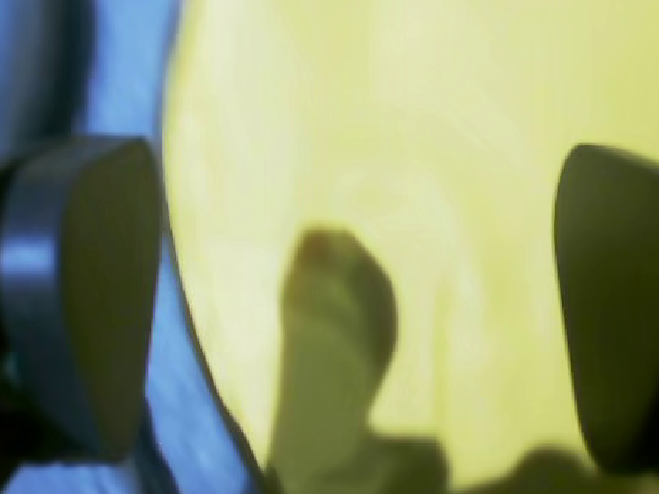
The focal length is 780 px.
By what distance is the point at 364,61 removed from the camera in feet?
0.612

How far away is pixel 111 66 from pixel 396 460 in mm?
111

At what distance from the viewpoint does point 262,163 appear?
0.184 meters

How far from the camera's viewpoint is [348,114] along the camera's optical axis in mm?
185

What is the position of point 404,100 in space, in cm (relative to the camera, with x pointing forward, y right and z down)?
(18.5, 1.8, -3.5)

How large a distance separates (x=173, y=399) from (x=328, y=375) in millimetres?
35

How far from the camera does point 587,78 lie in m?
0.185

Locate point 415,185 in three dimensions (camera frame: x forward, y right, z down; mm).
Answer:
(182, 20, -15)

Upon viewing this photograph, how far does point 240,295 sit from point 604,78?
10.1 cm

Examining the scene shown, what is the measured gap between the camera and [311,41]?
0.187 m

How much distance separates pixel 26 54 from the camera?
16.1 cm

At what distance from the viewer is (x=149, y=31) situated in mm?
182

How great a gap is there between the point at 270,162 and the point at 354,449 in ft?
0.225

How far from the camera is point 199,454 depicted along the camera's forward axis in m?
0.173

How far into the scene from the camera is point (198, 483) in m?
0.172

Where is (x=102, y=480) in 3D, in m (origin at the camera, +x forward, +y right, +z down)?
(0.172, -0.049, 0.051)
